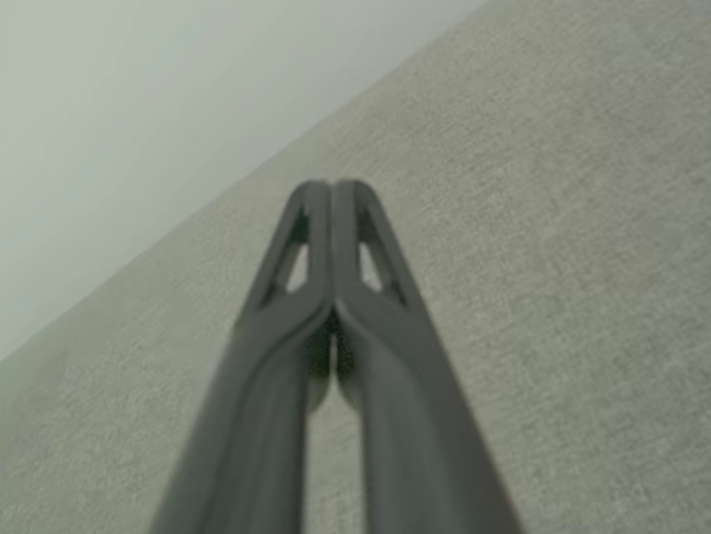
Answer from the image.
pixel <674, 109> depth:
10.3 in
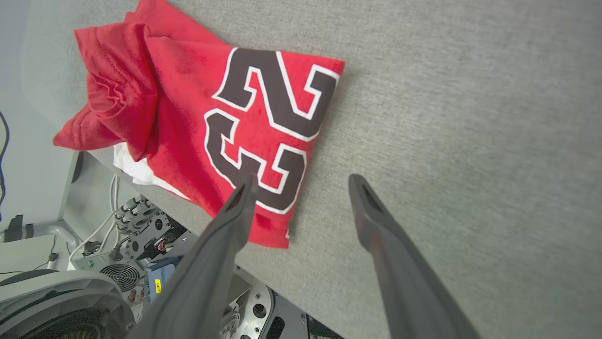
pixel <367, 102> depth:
5.5 in
